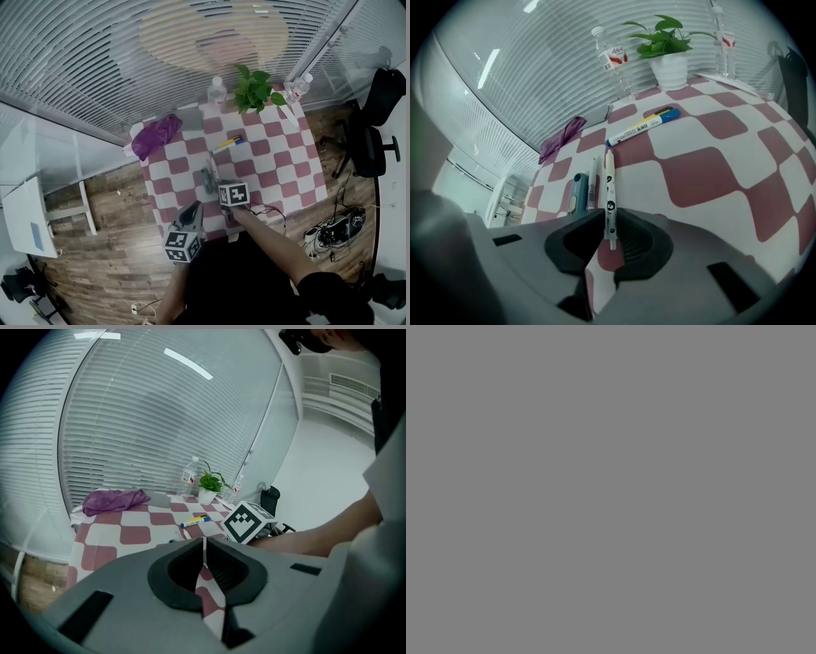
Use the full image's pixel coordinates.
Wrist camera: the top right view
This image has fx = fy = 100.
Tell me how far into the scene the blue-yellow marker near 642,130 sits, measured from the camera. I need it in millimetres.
Approximately 163 millimetres

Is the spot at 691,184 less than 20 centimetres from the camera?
Yes

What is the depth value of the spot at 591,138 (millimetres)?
Approximately 239 millimetres

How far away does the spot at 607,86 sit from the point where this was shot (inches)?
Approximately 12.1 inches

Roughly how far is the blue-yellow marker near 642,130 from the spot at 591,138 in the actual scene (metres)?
Approximately 0.130 metres

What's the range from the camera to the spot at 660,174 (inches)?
Approximately 4.4 inches

